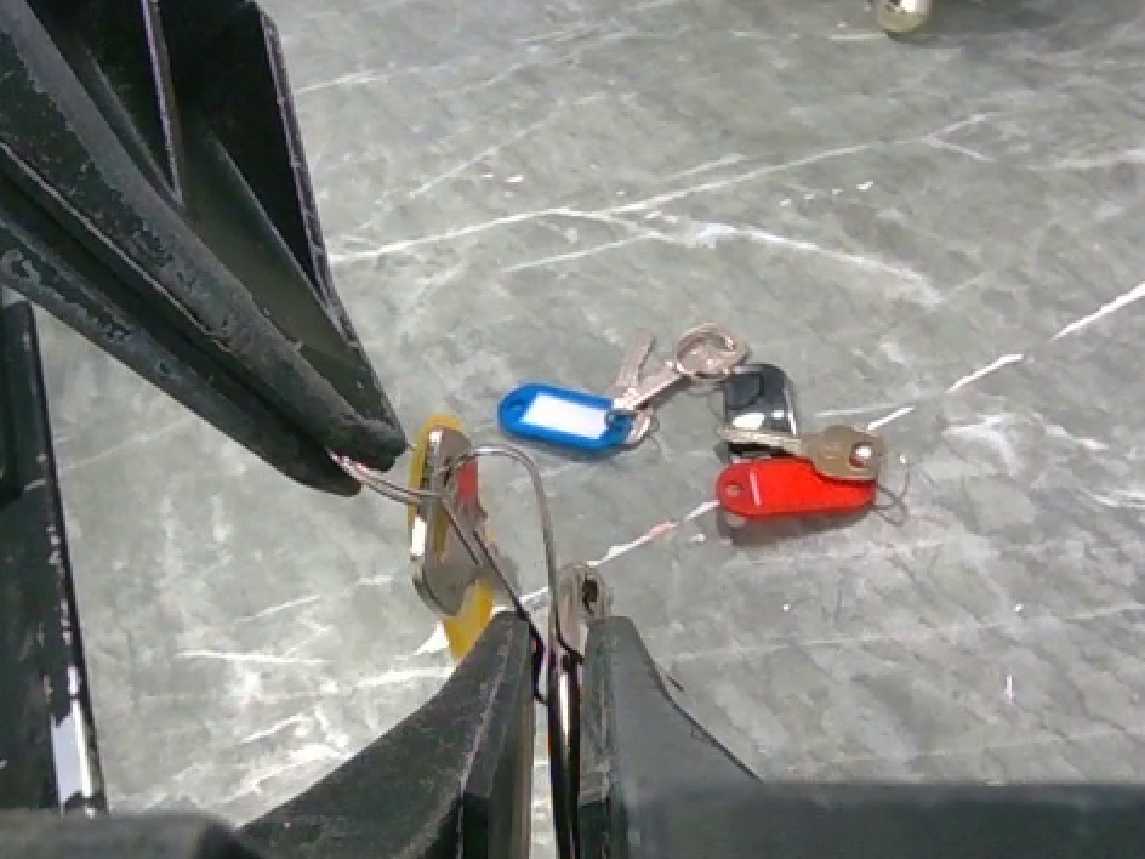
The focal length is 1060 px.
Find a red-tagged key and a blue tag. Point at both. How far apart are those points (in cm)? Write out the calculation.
Red-tagged key: pixel (775, 486), depth ≈ 32.0 cm
Blue tag: pixel (559, 416), depth ≈ 35.8 cm
Difference across the image ≈ 7.2 cm
Depth difference = 35.8 - 32.0 = 3.8 cm
Distance = √(difference across the image² + depth difference²) = √(7.2² + 3.8²) = 8.1 cm
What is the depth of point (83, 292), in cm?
11.5
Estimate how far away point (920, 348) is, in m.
0.351
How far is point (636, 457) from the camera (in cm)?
34.7
